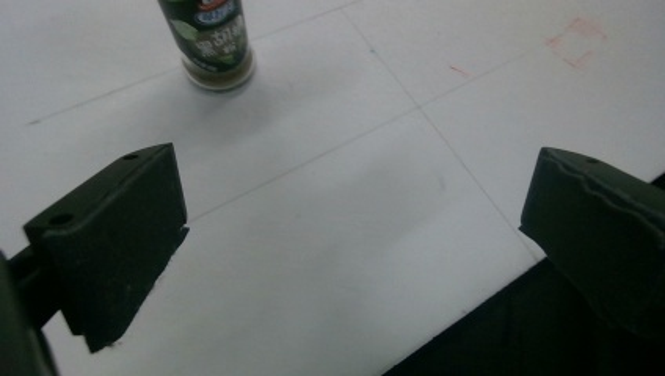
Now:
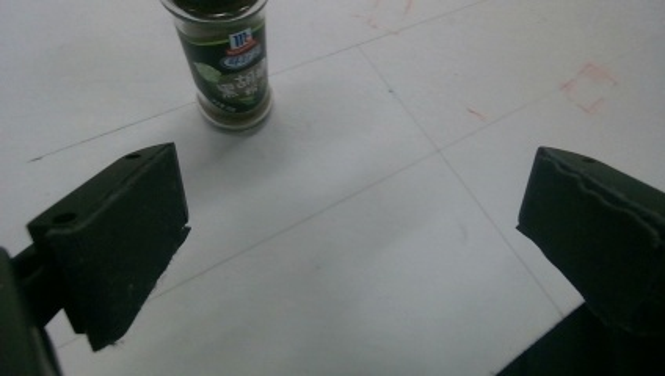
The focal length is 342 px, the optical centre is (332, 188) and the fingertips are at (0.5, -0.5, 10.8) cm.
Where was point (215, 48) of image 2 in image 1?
[188, 4]
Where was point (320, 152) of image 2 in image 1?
[302, 111]
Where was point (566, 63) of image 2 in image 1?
[554, 18]
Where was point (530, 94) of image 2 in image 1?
[515, 50]
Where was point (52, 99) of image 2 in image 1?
[47, 67]
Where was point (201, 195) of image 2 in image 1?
[188, 152]
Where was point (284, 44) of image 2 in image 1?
[265, 9]
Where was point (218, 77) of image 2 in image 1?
[195, 34]
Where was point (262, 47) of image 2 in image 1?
[236, 5]
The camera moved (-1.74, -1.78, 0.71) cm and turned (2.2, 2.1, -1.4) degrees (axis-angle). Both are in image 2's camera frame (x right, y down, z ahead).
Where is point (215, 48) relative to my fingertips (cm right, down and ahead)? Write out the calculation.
Same point in image 1: (188, 4)
Lens distortion: small
Corrected for the turn = (188, 4) rotated by (-2.2, -2.1, 1.4) degrees = (180, 14)
Shift in x = 180 - 215 = -35 px
Pixels from centre = 180 - 332 = -152 px
Depth = (focal length · move right - pixels from centre · move ahead) / shift = (342 · (-1.74) - (-152) · 0.71) / (-35) = (-595.08 - (-107.92)) / (-35) = -487.16 / (-35) = 13.9 cm
Right of the camera = (x - centre x) · depth / focal length = (215 - 332) · 13.9 / 342 = -4.8 cm
Down from the camera = (y - centre y) · depth / focal length = (48 - 188) · 13.9 / 342 = -5.7 cm
From the fingertips = (right, down, depth) - fingertips = (-4.8, -5.7, 13.9) - (0.5, -0.5, 10.8) = (-5.3, -5.2, 3.1) cm
Is that point where the fingertips would close? no
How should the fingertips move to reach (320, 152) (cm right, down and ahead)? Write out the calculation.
Same point in image 1: (302, 111)
Lens distortion: small
Corrected for the turn = (302, 111) rotated by (-2.2, -2.1, 1.4) degrees = (291, 124)
Shift in x = 291 - 320 = -29 px
Pixels from centre = 291 - 332 = -41 px
Depth = (focal length · move right - pixels from centre · move ahead) / shift = (342 · (-1.74) - (-41) · 0.71) / (-29) = (-595.08 - (-29.11)) / (-29) = -565.97 / (-29) = 19.5 cm
Right of the camera = (x - centre x) · depth / focal length = (320 - 332) · 19.5 / 342 = -0.7 cm
Down from the camera = (y - centre y) · depth / focal length = (152 - 188) · 19.5 / 342 = -2.1 cm
From the fingertips = (right, down, depth) - fingertips = (-0.7, -2.1, 19.5) - (0.5, -0.5, 10.8) = (-1.2, -1.6, 8.7) cm
Is that point where the fingertips would close? no
